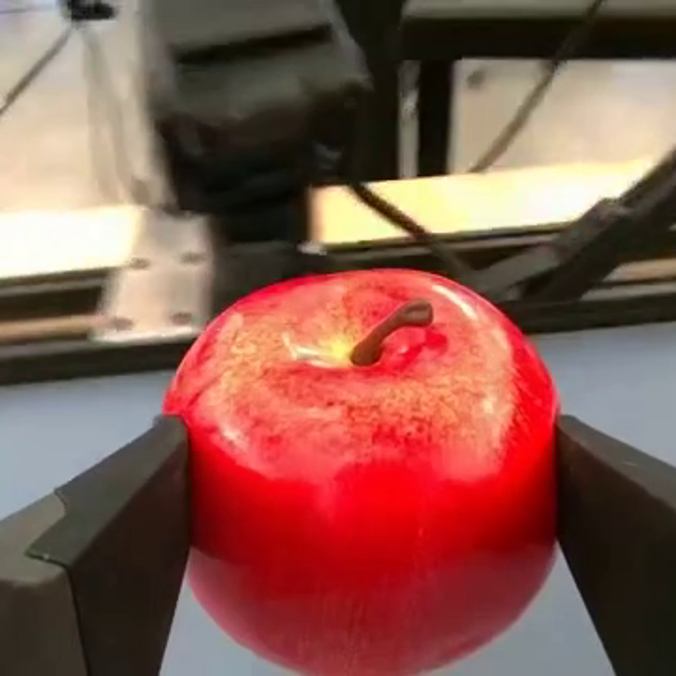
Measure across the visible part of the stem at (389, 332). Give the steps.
Actual size: about 1.7 cm
Edges: (350, 361), (429, 304)
Size in pixels = sqrt((429 - 350)^2 + (361 - 304)^2) = 97 px
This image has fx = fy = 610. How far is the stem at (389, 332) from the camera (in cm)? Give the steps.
Depth = focal length * actual size / size in pixels = 610 * 1.7 / 97 = 10.7 cm
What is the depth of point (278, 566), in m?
0.087
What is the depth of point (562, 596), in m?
0.199
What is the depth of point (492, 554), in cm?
8.8
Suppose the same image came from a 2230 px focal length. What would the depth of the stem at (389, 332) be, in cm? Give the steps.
Depth = focal length * actual size / size in pixels = 2230 * 1.7 / 97 = 39.1 cm
